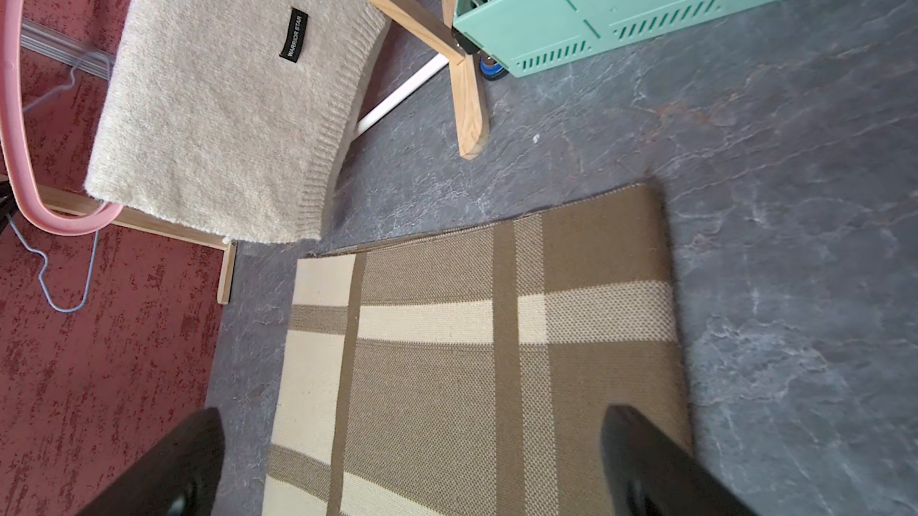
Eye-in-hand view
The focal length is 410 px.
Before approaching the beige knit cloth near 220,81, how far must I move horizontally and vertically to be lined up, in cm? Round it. Left by 18 cm; up by 1 cm.
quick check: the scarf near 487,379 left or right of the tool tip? Right.
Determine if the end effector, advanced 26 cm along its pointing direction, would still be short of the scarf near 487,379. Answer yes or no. No.
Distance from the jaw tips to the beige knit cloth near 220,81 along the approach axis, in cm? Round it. Around 33 cm.
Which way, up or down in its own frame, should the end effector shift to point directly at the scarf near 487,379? Down.
